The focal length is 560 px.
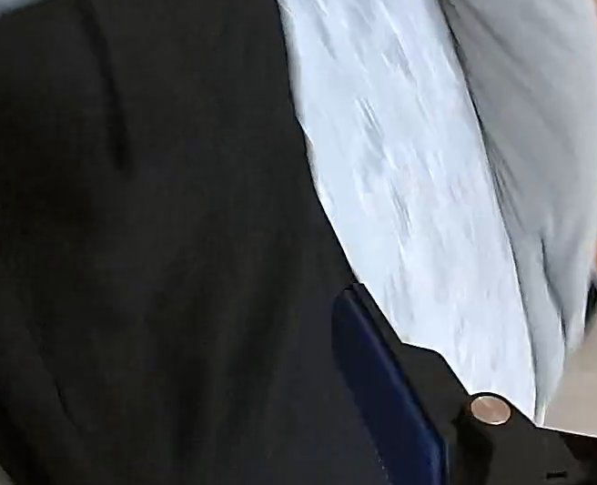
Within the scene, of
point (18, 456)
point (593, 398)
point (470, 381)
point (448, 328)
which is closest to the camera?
point (18, 456)

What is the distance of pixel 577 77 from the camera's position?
0.86 meters

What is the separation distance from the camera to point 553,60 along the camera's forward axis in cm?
84.4

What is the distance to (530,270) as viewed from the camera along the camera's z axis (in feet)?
3.94

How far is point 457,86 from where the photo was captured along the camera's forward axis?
874 millimetres

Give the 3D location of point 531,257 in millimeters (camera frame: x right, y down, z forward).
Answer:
(517, 49, 1175)

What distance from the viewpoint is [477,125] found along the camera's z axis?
3.217ft

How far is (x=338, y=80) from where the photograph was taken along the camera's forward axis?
1.403ft

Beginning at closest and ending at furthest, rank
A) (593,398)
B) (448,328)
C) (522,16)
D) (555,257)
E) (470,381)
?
(448,328) → (470,381) → (522,16) → (555,257) → (593,398)

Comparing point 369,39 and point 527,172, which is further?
point 527,172

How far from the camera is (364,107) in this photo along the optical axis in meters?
0.47

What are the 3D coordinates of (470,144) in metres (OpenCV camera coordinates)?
(0.283, -0.148, 0.879)

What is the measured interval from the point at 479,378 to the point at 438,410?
2.476 feet

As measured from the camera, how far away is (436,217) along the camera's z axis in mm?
625

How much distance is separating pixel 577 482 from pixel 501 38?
0.90m

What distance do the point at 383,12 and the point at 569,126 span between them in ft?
1.73

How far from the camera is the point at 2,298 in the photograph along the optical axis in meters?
0.15

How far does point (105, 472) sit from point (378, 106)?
40.6 centimetres

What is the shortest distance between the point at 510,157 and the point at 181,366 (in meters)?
0.91

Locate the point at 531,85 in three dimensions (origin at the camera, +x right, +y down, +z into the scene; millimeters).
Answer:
(408, -243, 877)

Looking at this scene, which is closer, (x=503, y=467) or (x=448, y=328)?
(x=503, y=467)

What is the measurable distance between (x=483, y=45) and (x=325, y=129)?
616mm

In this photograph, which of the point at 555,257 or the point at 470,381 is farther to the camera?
the point at 555,257
